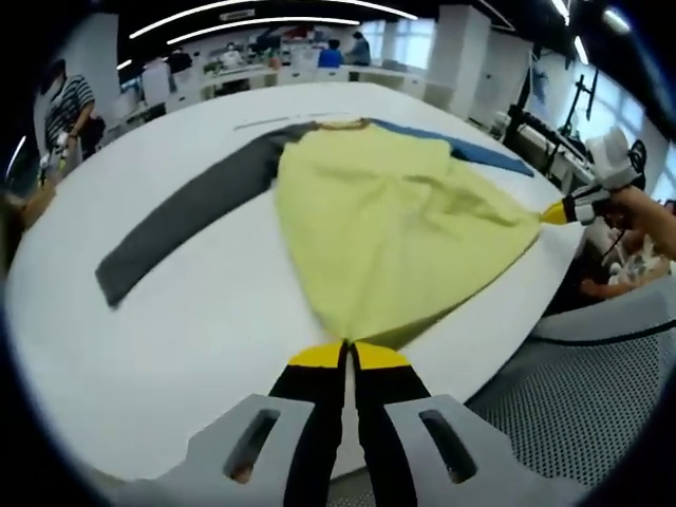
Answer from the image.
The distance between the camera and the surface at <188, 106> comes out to 139.5 cm.
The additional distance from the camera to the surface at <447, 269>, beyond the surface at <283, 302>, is 2.7 cm.
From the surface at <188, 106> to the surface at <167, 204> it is 215.8 cm.
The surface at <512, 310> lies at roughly 16.4 cm from the camera.
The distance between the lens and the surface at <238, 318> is 14.8 cm.
